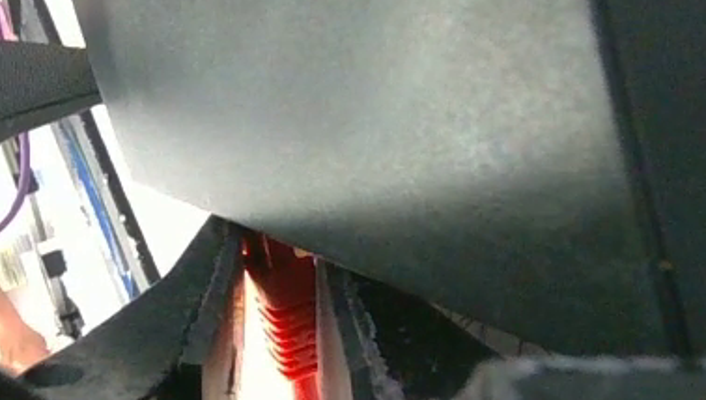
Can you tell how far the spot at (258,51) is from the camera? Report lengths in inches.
3.9 in.
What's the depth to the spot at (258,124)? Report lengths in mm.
107 mm.
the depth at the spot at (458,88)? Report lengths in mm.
67 mm.
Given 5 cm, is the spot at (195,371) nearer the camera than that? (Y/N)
N.
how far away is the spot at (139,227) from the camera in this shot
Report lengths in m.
0.373 m.
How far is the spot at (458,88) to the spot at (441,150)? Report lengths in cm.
0.7 cm.
